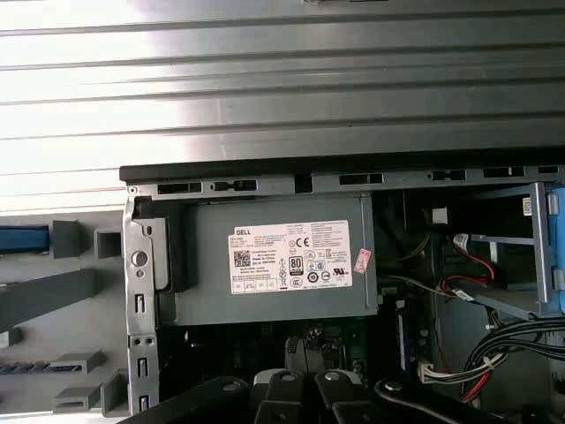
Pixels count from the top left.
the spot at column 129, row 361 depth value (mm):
204
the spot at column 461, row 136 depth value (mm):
382
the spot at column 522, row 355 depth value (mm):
379
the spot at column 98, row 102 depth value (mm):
378
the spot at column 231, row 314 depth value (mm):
220
